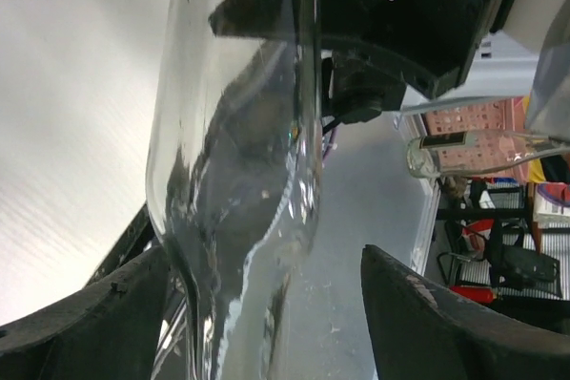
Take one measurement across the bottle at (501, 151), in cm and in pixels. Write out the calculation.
True size: about 7.4 cm
Opposite edges: (500, 130), (503, 169)
Size in the image = sqrt((503 - 500)^2 + (169 - 130)^2) = 39 px
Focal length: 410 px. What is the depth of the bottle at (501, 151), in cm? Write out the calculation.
Distance from the camera = focal length * true size / size in the image = 410 * 7.4 / 39 = 77.8 cm
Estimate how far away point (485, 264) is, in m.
3.817
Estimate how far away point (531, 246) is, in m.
3.580
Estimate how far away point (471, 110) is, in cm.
77.9
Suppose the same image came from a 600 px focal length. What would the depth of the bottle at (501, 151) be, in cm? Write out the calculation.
Distance from the camera = focal length * true size / size in the image = 600 * 7.4 / 39 = 113.8 cm
